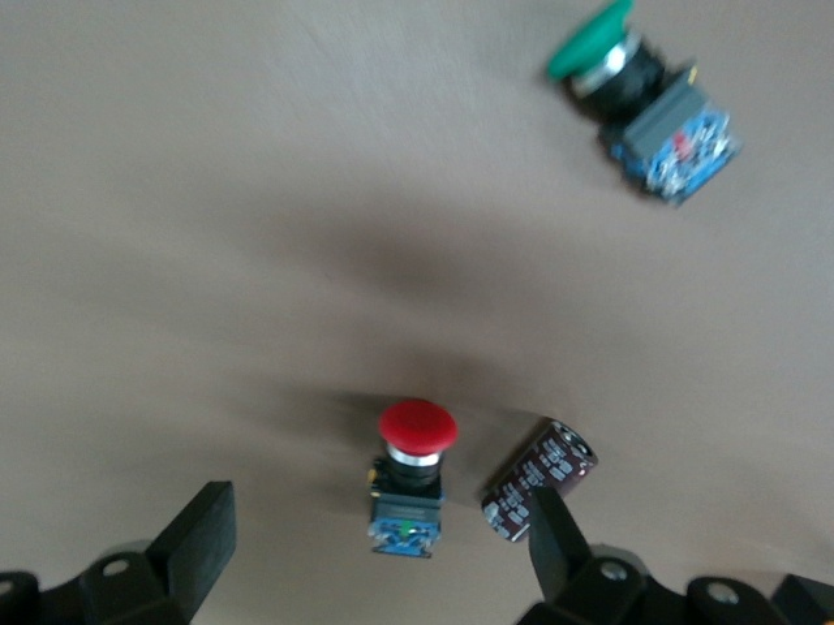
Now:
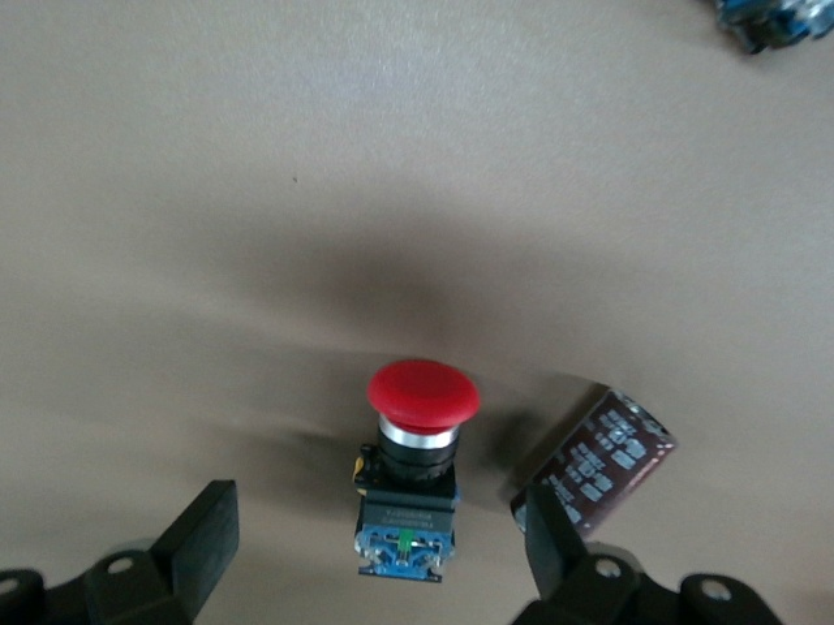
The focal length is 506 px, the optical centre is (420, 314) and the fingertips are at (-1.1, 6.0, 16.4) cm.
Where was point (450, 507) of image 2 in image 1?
[437, 505]
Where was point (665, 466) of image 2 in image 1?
[587, 479]
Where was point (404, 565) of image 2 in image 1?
[405, 546]
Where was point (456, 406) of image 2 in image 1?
[441, 437]
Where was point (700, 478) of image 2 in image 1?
[619, 484]
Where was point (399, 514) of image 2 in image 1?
[401, 510]
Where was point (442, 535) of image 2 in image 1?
[431, 525]
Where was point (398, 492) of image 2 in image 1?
[401, 495]
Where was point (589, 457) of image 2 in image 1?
[534, 471]
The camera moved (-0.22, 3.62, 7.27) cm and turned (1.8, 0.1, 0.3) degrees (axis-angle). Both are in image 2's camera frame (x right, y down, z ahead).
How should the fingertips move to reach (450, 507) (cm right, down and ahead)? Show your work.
Same point in image 1: (437, 505)
Lens distortion: small, but the point shifts too little to triangulate reliably
Estimated depth ≈ 17.7 cm
Right of the camera = (x - centre x) × depth / focal length = (450 - 420) × 17.7 / 506 = 1.0 cm
Down from the camera = (y - centre y) × depth / focal length = (507 - 314) × 17.7 / 506 = 6.8 cm
Offset = (right, down, depth) - fingertips = (1.0, 6.8, 17.7) - (-1.1, 6.0, 16.4) = (2.1, 0.8, 1.3) cm
Would the fingertips close on that exact spot? maybe
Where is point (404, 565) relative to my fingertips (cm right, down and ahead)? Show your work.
Same point in image 1: (405, 546)
Lens distortion: small
Corrected for the turn = (405, 546) rotated by (-1.8, -0.1, -0.3) degrees = (405, 566)
Disparity in x = 405 - 404 = 1 px, too small to triangulate
Estimated depth ≈ 18.3 cm
Right of the camera = (x - centre x) × depth / focal length = (404 - 420) × 18.3 / 506 = -0.6 cm
Down from the camera = (y - centre y) × depth / focal length = (565 - 314) × 18.3 / 506 = 9.1 cm
Offset = (right, down, depth) - fingertips = (-0.6, 9.1, 18.3) - (-1.1, 6.0, 16.4) = (0.5, 3.1, 1.9) cm
Would the fingertips close on that exact spot? no
